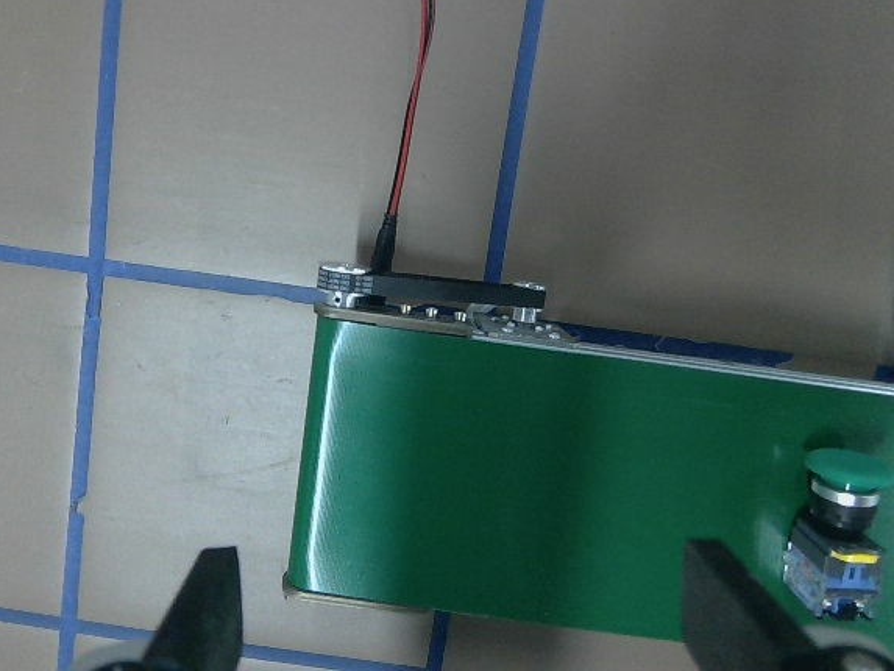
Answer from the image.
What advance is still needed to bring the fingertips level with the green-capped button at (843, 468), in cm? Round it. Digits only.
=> 20
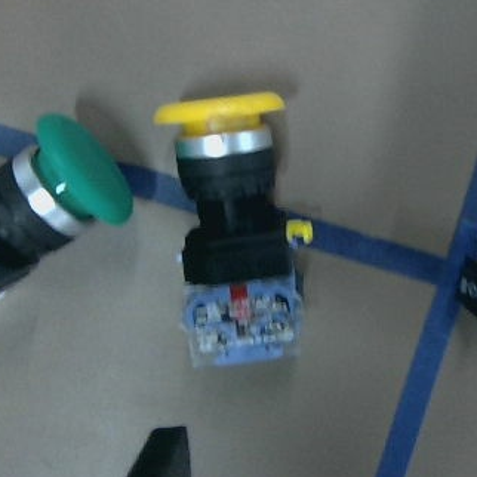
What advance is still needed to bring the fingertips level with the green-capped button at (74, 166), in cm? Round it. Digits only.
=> 4
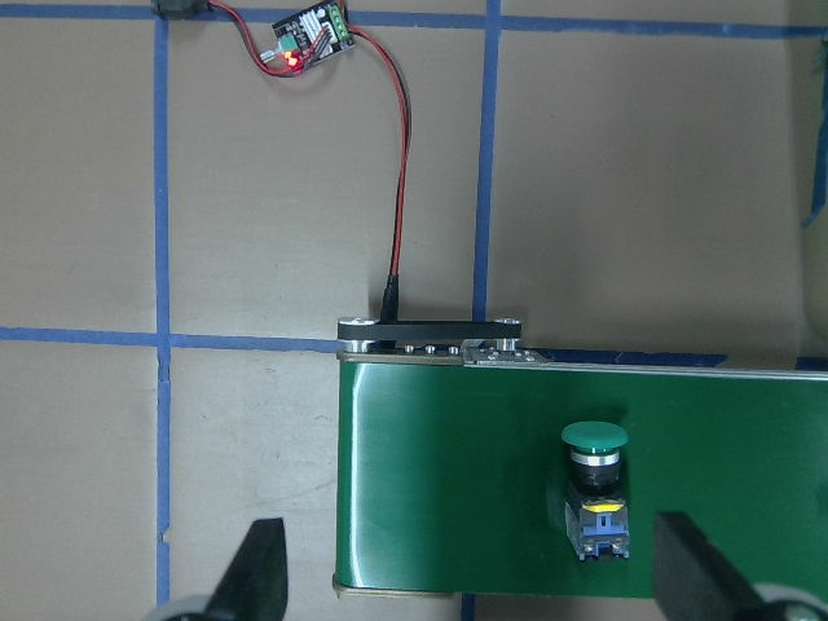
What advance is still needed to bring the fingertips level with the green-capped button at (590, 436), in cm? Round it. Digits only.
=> 20
